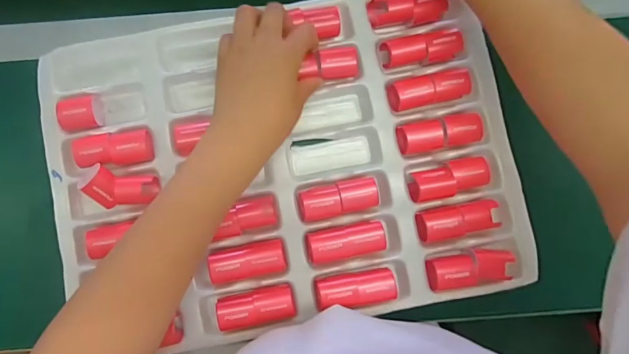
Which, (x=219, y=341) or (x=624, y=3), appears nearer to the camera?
(x=219, y=341)

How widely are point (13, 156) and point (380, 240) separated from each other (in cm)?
57.6

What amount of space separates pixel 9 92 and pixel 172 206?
47.8 centimetres

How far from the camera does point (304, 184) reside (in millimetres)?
397

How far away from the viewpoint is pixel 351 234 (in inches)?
15.43

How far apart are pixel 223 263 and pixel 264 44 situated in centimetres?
20.3

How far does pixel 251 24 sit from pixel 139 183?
18.1 cm

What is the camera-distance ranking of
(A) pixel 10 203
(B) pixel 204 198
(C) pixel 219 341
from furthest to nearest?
(A) pixel 10 203 → (C) pixel 219 341 → (B) pixel 204 198

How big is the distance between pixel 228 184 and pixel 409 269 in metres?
0.21

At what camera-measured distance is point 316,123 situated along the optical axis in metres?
0.41

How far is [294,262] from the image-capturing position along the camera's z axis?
0.40m

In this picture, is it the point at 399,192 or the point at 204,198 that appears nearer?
the point at 204,198

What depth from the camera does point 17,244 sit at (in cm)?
60.4

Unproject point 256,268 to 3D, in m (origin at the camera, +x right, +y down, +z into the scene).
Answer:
(-0.055, 0.086, 0.377)

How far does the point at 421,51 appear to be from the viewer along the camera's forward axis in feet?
1.35

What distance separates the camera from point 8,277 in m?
0.59

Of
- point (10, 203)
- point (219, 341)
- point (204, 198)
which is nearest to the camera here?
point (204, 198)

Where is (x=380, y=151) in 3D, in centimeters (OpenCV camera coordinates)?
(6.3, -2.6, 41.5)

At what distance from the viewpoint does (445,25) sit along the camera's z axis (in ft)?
1.40

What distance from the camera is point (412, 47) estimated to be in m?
0.41

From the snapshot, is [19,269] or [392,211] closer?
[392,211]

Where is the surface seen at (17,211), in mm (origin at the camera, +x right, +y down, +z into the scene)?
(-489, 57, 603)

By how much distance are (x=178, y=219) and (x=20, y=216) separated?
50.2cm
